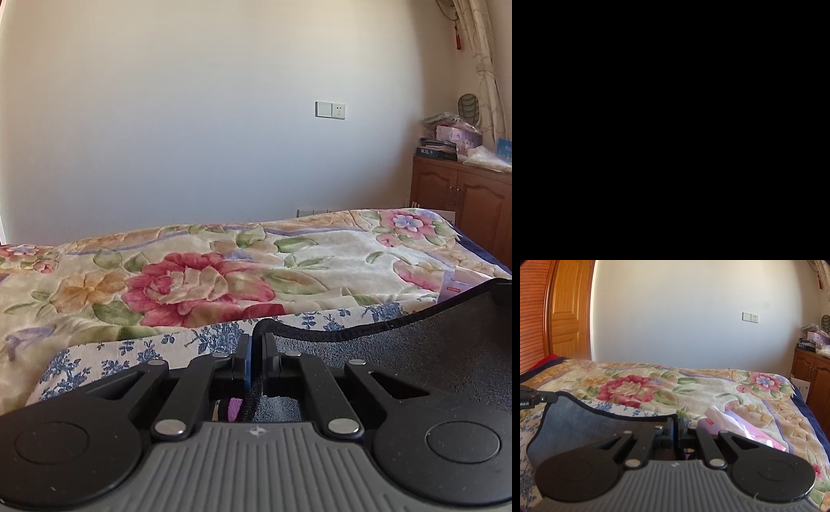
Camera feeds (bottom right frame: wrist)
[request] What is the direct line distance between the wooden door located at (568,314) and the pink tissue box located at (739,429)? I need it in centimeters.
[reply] Straight line: 186.7 centimeters.
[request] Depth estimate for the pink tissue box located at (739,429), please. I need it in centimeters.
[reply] About 18.9 centimeters.
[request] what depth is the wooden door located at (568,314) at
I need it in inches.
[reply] Roughly 45.3 inches from the viewpoint.
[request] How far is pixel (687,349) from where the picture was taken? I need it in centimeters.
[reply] About 144.2 centimeters from the camera.
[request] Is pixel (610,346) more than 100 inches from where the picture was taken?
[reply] nope
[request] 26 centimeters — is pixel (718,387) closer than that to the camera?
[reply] nope
